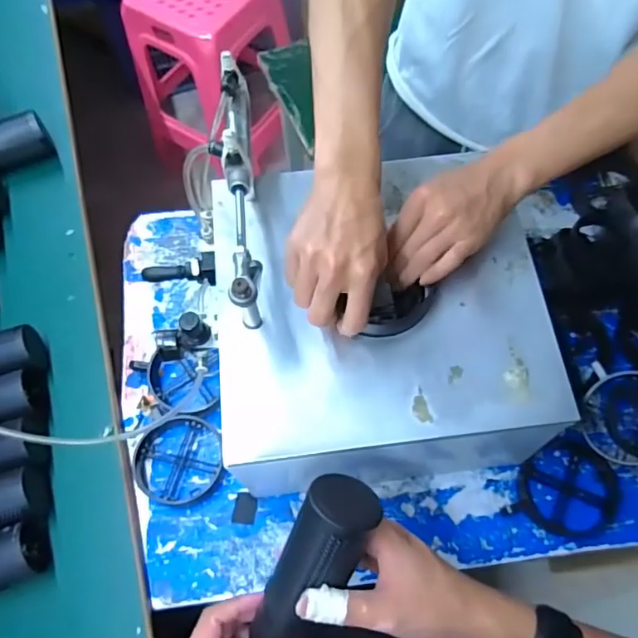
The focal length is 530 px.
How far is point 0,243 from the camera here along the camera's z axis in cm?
73.5

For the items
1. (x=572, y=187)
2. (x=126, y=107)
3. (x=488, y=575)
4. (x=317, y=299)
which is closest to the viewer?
(x=317, y=299)

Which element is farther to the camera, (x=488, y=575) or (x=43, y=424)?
(x=488, y=575)

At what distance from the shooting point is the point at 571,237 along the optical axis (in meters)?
0.635

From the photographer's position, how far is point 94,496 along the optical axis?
566mm

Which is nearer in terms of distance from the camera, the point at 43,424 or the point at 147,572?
the point at 147,572

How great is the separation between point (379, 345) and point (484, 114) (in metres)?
0.378

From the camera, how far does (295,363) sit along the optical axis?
473 millimetres

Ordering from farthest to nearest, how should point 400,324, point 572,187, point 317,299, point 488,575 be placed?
point 488,575 → point 572,187 → point 400,324 → point 317,299

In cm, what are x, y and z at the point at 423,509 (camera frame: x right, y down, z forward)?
(11.4, 21.1, 54.9)

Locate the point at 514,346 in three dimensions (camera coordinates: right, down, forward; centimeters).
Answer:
(17.5, 2.8, 46.5)

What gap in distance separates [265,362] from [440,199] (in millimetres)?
209

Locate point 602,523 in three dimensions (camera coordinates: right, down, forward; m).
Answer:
(0.303, 0.221, 0.526)

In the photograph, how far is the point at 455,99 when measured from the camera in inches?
27.26

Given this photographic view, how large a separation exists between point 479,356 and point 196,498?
0.338 meters

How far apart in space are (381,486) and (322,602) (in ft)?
0.784

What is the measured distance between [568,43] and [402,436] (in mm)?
464

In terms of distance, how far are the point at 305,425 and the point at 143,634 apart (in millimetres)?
275

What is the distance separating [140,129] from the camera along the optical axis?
6.507ft

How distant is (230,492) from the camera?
0.572m

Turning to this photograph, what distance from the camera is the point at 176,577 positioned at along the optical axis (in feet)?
1.740

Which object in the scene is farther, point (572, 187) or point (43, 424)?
point (572, 187)

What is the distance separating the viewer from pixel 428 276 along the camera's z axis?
0.473 meters
